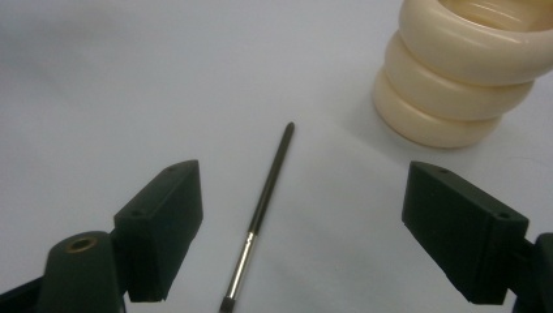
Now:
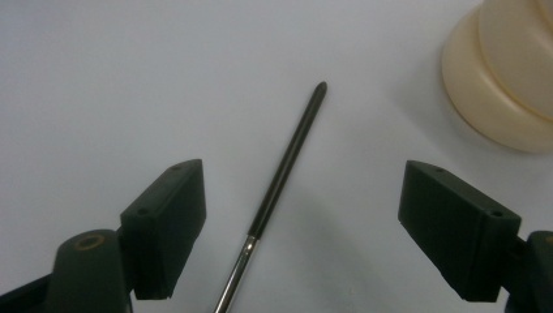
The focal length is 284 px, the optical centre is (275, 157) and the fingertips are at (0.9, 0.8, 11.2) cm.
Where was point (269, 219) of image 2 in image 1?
[263, 219]
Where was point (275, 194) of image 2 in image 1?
[265, 199]
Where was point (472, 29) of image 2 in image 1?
[385, 77]
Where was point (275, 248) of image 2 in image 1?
[271, 242]
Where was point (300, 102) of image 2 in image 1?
[276, 137]
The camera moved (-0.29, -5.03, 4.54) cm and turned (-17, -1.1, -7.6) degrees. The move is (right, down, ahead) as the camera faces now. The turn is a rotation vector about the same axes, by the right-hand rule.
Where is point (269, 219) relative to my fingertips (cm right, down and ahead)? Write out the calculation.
Same point in image 1: (263, 219)
Lens distortion: small
With the camera's turn undone = (263, 219) rotated by (17, 1.1, 7.6) degrees = (266, 132)
Disparity in y = 132 − 219 = -87 px
Pixels from centre = 132 − 157 = -25 px
Depth = (focal length × move down − pixels from centre × move ahead) / disparity = (284 × (-5.03) − (-25) × 4.54) / (-87) = (-1428.52 − (-113.5)) / (-87) = -1315.02 / (-87) = 15.1 cm
Right of the camera = (x − centre x) × depth / focal length = (269 − 275) × 15.1 / 284 = -0.3 cm
Down from the camera = (y − centre y) × depth / focal length = (219 − 157) × 15.1 / 284 = 3.3 cm
From the fingertips = (right, down, depth) − fingertips = (-0.3, 3.3, 15.1) − (0.9, 0.8, 11.2) = (-1.2, 2.5, 3.9) cm
Would the fingertips close on that exact spot? no
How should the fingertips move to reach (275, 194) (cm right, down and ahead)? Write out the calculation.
Same point in image 1: (265, 199)
Lens distortion: small
With the camera's turn undone = (265, 199) rotated by (17, 1.1, 7.6) degrees = (271, 113)
Disparity in y = 113 − 194 = -81 px
Pixels from centre = 113 − 157 = -44 px
Depth = (focal length × move down − pixels from centre × move ahead) / disparity = (284 × (-5.03) − (-44) × 4.54) / (-81) = (-1428.52 − (-199.76)) / (-81) = -1228.76 / (-81) = 15.2 cm
Right of the camera = (x − centre x) × depth / focal length = (275 − 275) × 15.2 / 284 = 0.0 cm
Down from the camera = (y − centre y) × depth / focal length = (194 − 157) × 15.2 / 284 = 2.0 cm
From the fingertips = (right, down, depth) − fingertips = (0.0, 2.0, 15.2) − (0.9, 0.8, 11.2) = (-0.9, 1.2, 4.0) cm
Would the fingertips close on that exact spot? no
